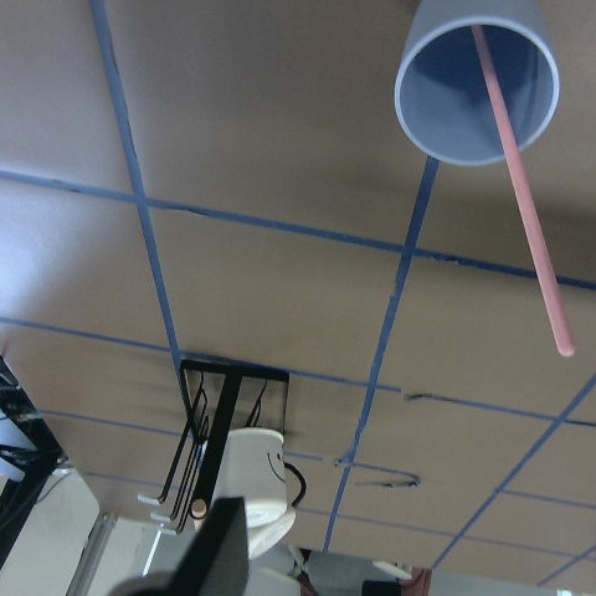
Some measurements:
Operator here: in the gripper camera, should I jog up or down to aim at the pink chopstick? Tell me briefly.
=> Up, in its own frame.
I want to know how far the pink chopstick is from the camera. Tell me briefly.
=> The pink chopstick sits about 25 centimetres away.
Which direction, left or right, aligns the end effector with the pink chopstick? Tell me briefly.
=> Right!
